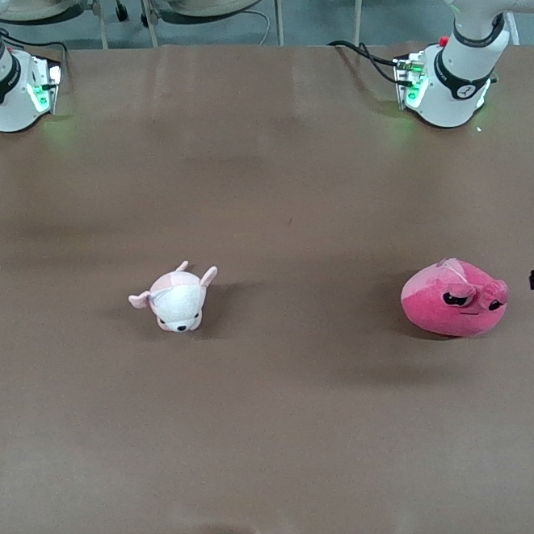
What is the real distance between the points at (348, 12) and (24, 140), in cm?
184.0
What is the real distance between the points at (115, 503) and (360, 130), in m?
0.988
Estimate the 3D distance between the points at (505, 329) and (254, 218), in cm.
57.5
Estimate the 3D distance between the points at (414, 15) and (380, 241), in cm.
182.8
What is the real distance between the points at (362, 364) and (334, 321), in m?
0.105
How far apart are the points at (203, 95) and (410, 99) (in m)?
0.502
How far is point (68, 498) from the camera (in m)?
0.999
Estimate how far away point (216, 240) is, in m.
1.180
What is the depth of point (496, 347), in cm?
108.3
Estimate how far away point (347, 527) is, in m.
0.969
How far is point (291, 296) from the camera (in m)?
1.131
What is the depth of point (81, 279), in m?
1.156
